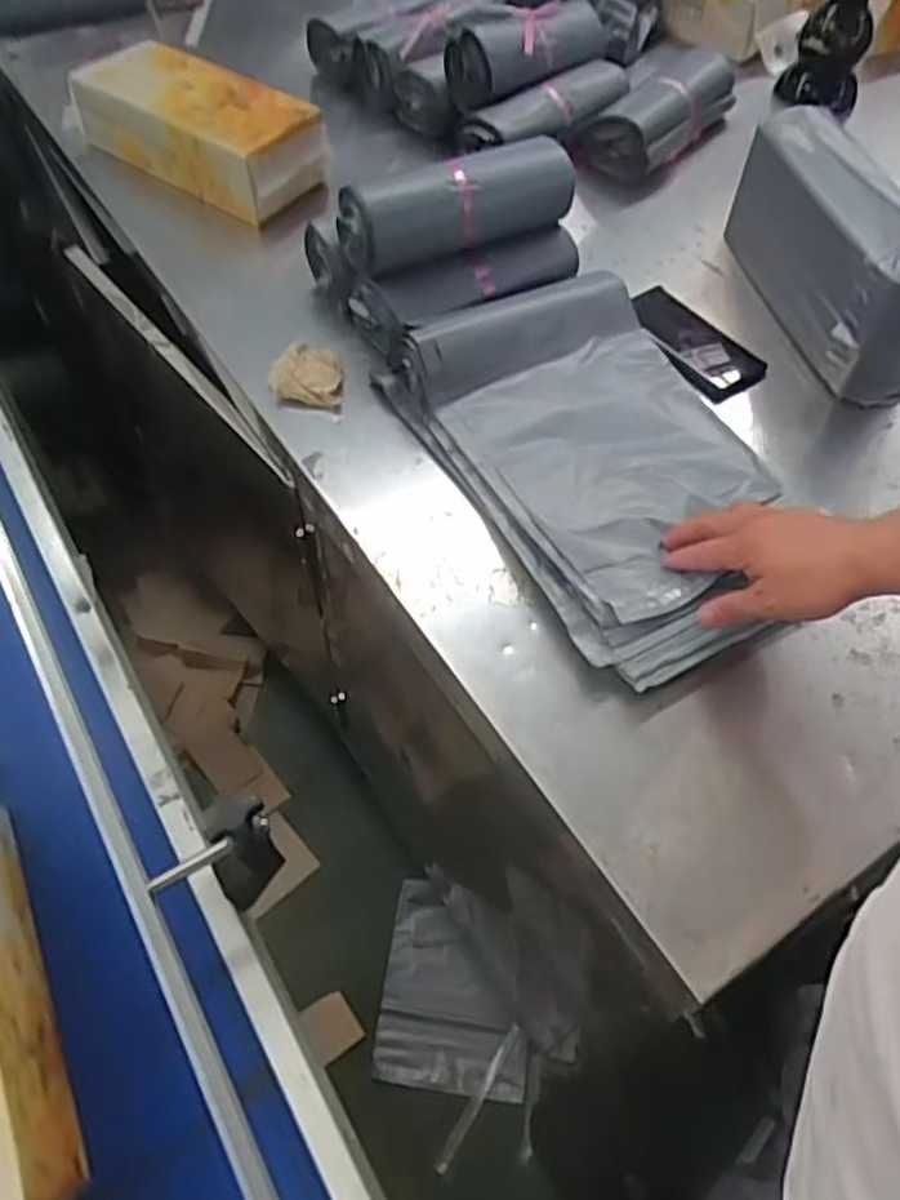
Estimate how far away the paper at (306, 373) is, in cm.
84.8
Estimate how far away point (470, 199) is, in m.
0.804
